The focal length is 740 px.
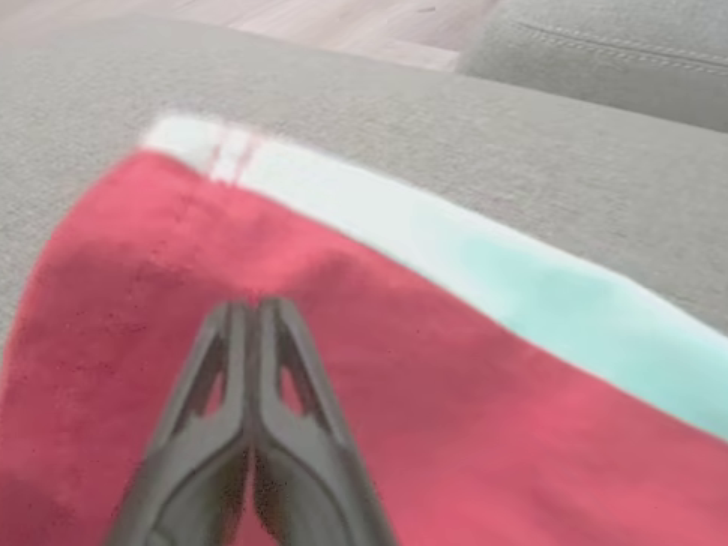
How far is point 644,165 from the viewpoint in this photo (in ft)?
0.986

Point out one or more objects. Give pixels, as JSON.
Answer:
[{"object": "garment", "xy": [634, 503]}]

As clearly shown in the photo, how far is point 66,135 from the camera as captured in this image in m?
0.329

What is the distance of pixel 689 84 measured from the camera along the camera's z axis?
472mm

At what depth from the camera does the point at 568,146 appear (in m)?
0.312

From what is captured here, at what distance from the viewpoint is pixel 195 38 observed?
44.2 centimetres

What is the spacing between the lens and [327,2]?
58.81 inches

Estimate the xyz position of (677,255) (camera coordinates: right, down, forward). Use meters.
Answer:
(0.096, -0.006, 0.248)

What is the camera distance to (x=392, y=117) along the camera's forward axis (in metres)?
0.335

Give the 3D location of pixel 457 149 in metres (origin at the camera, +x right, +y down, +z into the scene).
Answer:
(0.037, -0.050, 0.308)

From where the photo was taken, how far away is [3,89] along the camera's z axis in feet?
1.261
